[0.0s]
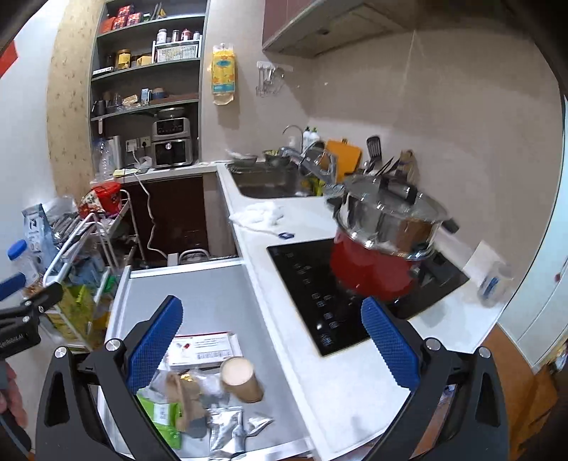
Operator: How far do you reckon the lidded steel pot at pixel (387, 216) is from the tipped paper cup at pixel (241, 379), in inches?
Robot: 12.9
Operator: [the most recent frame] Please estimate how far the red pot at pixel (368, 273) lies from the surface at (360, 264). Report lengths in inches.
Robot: 0.9
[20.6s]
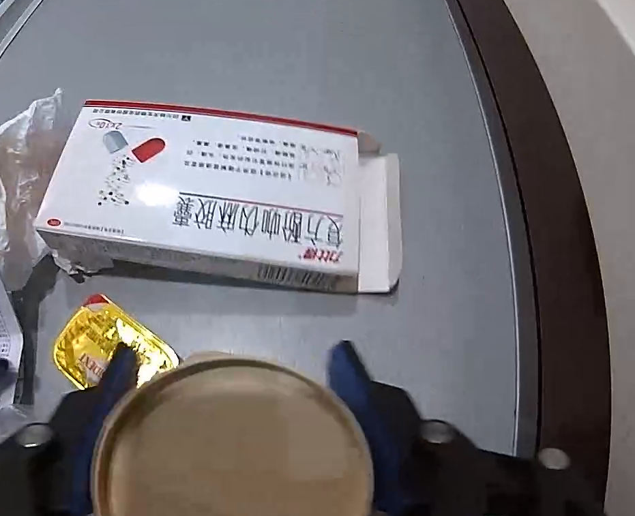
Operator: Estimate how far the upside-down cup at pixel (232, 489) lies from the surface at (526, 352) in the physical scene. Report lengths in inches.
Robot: 5.7
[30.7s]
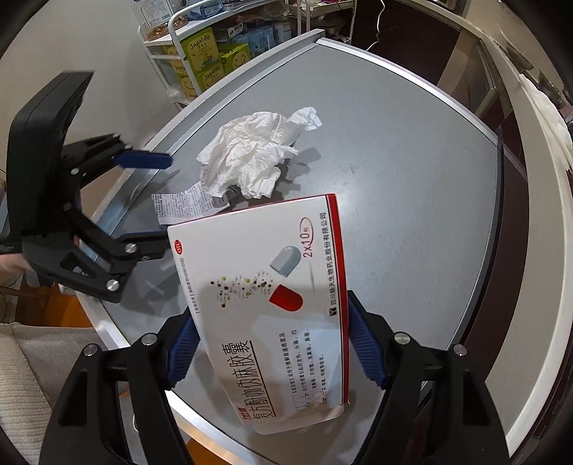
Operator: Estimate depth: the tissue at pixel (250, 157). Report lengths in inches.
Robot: 6.1
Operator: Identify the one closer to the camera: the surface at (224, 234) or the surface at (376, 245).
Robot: surface at (224, 234)
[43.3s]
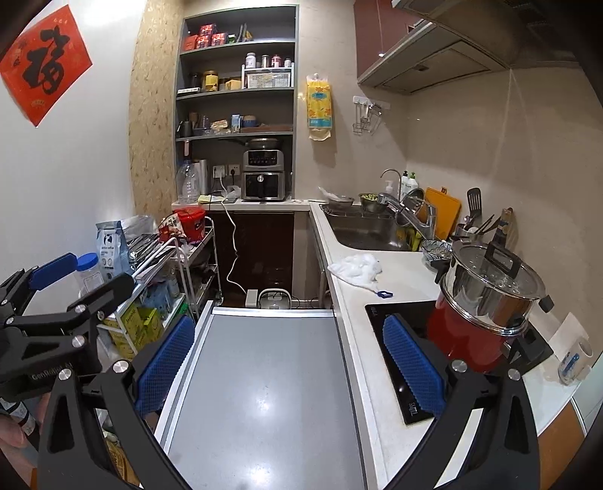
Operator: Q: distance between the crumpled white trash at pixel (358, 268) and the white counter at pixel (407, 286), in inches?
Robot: 5.8
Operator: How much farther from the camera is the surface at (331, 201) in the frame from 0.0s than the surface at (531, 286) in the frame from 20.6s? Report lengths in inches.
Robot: 12.1
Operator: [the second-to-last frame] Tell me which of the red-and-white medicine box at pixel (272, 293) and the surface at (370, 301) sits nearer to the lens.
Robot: red-and-white medicine box at pixel (272, 293)
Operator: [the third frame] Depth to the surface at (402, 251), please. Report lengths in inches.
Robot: 6.6
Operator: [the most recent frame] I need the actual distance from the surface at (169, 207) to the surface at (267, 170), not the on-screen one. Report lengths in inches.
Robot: 25.7
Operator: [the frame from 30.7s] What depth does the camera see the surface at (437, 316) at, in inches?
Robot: 5.9
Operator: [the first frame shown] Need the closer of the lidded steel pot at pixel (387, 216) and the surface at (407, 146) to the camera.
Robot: lidded steel pot at pixel (387, 216)
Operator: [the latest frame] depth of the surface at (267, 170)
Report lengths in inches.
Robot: 50.5
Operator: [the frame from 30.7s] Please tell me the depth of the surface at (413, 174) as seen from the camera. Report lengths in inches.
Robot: 7.3
